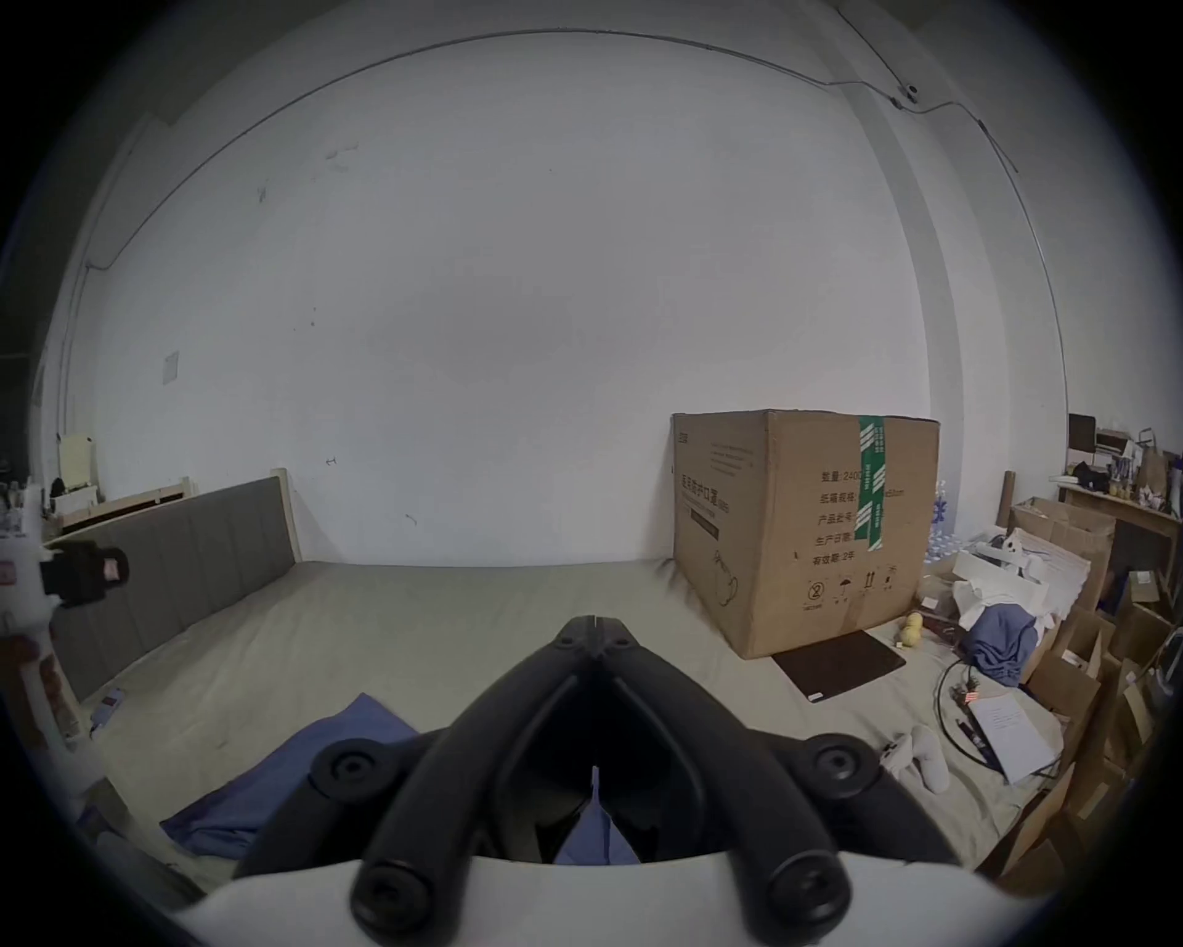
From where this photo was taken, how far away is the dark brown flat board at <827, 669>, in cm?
52

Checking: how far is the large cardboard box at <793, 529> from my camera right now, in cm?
57

